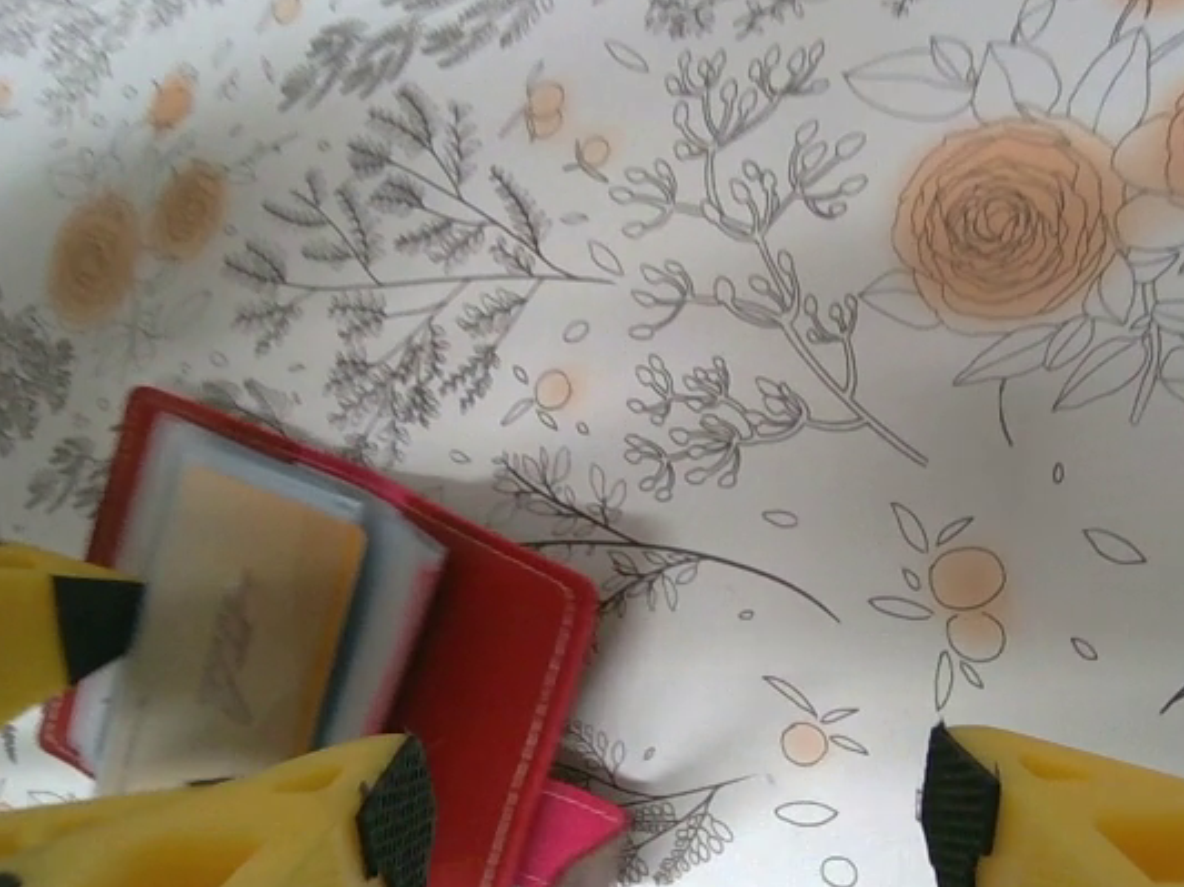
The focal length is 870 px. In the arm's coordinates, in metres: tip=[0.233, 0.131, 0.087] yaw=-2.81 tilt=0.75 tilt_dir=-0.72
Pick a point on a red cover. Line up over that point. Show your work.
Red cover: at (485, 663)
Spot straight below the gripper: (844, 703)
Offset right in the picture ≈ -0.067 m
Offset up in the picture ≈ 0.007 m
Picture right, in the arm's axes = (cos(yaw), sin(yaw)) = (cos(-2.81), sin(-2.81)) = (-0.946, -0.326)
Picture up, in the arm's axes = (-sin(yaw), cos(yaw)) = (0.326, -0.946)
Move = offset right · picture right + offset up · picture up = -0.067 · (-0.946, -0.326) + 0.007 · (0.326, -0.946) = (0.066, 0.015) m
New position = tip + move = (0.233, 0.131) + (0.066, 0.015) = (0.299, 0.146) m
Distance to move = √(0.066² + 0.015²) = 0.068 m
Lined up before moving (within 0.02 m)? 0.068 ≥ 0.02, so no
